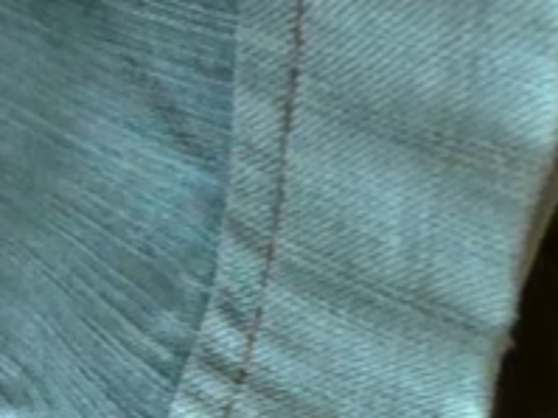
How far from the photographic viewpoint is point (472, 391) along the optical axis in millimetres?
98

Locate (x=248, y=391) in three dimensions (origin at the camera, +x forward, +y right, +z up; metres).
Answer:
(0.121, -0.003, -0.023)

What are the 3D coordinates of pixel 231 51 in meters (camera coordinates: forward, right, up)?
(0.110, -0.005, 0.018)

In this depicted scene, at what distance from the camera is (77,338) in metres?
0.143

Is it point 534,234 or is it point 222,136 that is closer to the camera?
point 534,234

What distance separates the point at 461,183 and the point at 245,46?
0.032m

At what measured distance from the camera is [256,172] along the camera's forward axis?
11.1cm

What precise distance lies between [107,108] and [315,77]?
0.117 ft

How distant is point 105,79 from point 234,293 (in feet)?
0.108

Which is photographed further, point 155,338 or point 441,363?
point 155,338

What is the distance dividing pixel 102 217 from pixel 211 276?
0.068 feet

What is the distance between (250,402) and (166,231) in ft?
0.081

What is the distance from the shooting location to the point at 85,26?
125 millimetres

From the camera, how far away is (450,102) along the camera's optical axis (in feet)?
0.299

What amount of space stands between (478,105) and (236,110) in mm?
33

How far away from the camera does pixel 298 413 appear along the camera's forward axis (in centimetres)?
11.6

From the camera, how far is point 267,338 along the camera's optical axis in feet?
0.381

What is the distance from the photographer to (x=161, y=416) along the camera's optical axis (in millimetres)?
134

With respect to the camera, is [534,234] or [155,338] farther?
[155,338]

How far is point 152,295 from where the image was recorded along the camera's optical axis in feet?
0.424

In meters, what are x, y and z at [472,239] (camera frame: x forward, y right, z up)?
(0.093, 0.020, -0.003)
